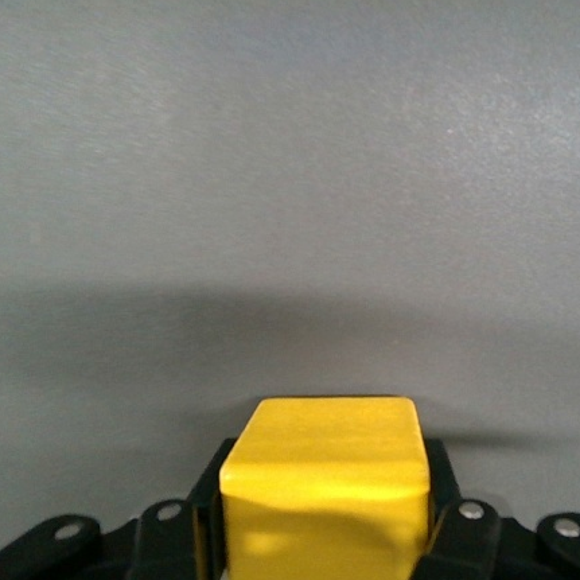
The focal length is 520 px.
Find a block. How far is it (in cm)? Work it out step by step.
Location: (324, 494)
Opposite edges: (222, 503), (431, 503)
Size in the image = 431 - 222 = 209 px
Real size: about 4.8 cm
Depth = focal length * real size / size in the image = 520 * 4.8 / 209 = 11.9 cm
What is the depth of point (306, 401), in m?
0.16
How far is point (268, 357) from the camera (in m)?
0.17
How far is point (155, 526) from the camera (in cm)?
11.0
